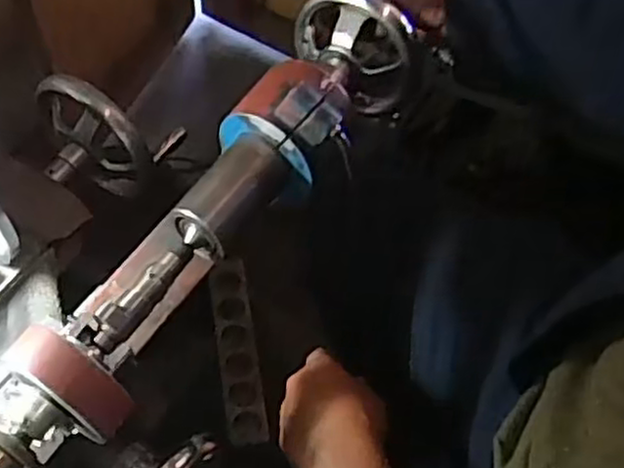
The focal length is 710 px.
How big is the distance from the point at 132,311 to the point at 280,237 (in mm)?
753

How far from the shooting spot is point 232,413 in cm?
92.9

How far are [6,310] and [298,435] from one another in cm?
26.4

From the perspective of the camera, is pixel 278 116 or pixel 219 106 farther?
pixel 219 106

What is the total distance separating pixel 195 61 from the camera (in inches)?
61.55

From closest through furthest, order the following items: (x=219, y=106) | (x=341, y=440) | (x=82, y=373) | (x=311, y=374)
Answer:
(x=82, y=373) < (x=341, y=440) < (x=311, y=374) < (x=219, y=106)

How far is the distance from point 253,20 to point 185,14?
144mm

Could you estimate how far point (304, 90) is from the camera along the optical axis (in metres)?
0.489

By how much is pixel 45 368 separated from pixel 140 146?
0.308 meters

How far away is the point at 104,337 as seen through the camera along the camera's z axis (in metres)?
0.437

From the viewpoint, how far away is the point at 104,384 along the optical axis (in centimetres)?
39.5

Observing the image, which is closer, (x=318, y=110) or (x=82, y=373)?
(x=82, y=373)

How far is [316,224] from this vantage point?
120.0 cm

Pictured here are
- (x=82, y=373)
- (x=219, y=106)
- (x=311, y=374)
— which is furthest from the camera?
(x=219, y=106)

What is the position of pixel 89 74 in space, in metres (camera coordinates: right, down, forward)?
(-0.435, -0.300, 1.401)

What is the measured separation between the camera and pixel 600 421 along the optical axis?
0.350 metres

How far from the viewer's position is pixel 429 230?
3.988 feet

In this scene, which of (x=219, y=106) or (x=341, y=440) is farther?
(x=219, y=106)

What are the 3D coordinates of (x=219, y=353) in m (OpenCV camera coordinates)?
(-0.135, 0.172, 0.992)

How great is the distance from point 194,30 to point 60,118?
0.945m

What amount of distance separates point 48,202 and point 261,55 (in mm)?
1052

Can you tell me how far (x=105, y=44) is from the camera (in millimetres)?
1409

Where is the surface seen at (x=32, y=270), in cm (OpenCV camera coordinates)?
(-23.5, 3.1, 57.8)
